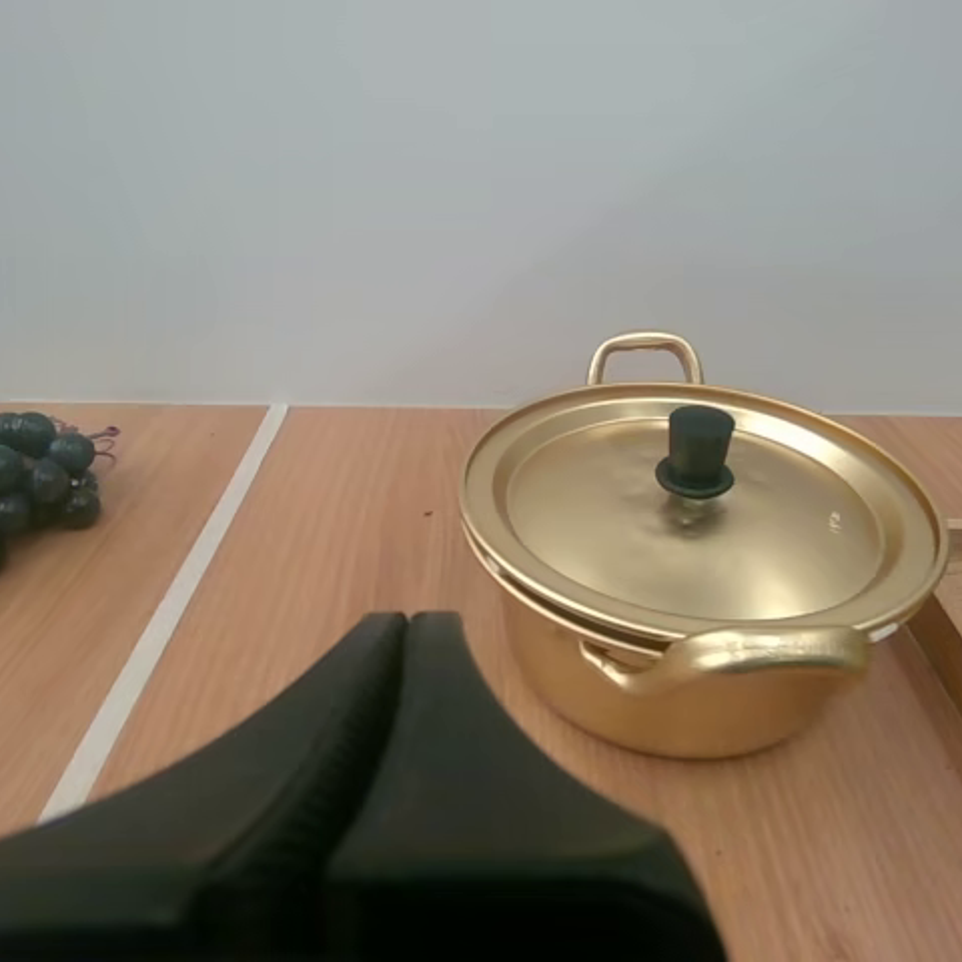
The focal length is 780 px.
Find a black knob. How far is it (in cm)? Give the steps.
Position in the image: (694, 449)
Endpoints: (695, 405), (695, 500)
Apparent size = 500 − 405 = 95 px
Actual size ≈ 3.4 cm
Depth = focal length × actual size / apparent size = 780 × 3.4 / 95 = 27.9 cm
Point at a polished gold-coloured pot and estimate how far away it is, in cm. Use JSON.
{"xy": [706, 692], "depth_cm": 23.5}
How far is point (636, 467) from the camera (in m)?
0.30
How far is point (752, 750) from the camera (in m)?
0.27
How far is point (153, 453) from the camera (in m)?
0.45
